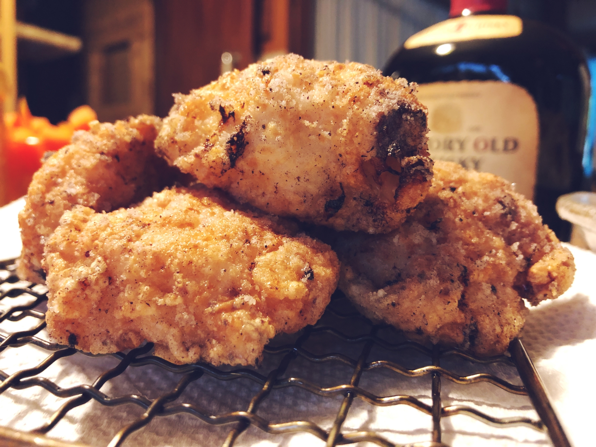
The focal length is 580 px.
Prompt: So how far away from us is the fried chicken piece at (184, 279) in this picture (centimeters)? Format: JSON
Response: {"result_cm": 12.0}

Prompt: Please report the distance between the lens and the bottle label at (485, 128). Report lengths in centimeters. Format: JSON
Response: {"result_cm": 25.1}

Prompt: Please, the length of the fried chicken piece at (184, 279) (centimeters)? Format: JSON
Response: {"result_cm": 6.1}

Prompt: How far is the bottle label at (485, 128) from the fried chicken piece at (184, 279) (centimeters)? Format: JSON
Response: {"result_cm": 17.6}

